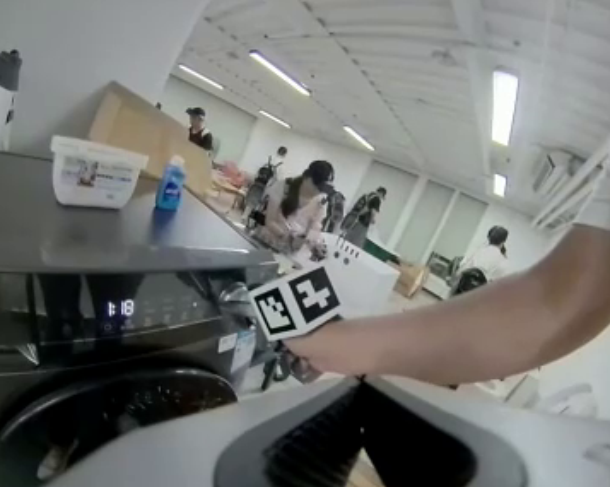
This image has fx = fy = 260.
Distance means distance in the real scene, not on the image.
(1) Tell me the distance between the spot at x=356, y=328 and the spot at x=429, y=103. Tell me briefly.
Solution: Just about 3.65m.
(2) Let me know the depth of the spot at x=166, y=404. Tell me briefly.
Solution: The camera is 0.35m from the spot at x=166, y=404.
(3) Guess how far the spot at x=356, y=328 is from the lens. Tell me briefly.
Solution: Somewhere near 0.27m.
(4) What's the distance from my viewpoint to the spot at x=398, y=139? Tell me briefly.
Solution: The spot at x=398, y=139 sits about 4.59m away.
